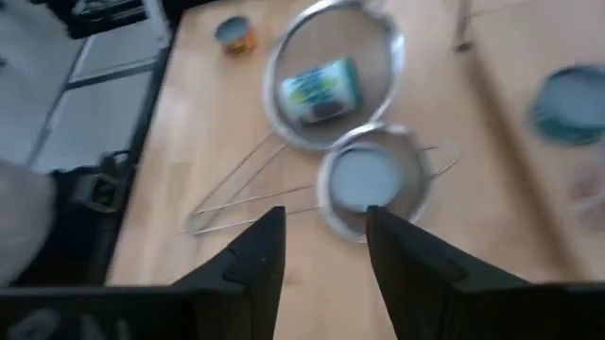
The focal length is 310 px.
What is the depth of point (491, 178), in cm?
31.0
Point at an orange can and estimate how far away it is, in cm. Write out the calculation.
Position in the image: (233, 34)
Opposite edges: (227, 20), (247, 53)
Size in the image = √((247 - 227)² + (53 - 20)²) = 39 px
Physical size ≈ 6.1 cm
Depth = focal length · physical size / size in the image = 310 · 6.1 / 39 = 48.5 cm
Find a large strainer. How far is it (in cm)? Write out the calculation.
Position in the image: (341, 28)
Opposite edges: (266, 107), (399, 31)
Size in the image = √((399 - 266)² + (107 - 31)²) = 153 px
Physical size ≈ 17.9 cm
Depth = focal length · physical size / size in the image = 310 · 17.9 / 153 = 36.3 cm
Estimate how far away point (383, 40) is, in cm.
33.6
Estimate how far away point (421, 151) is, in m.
0.28
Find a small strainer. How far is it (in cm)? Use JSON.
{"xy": [376, 133], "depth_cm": 30.6}
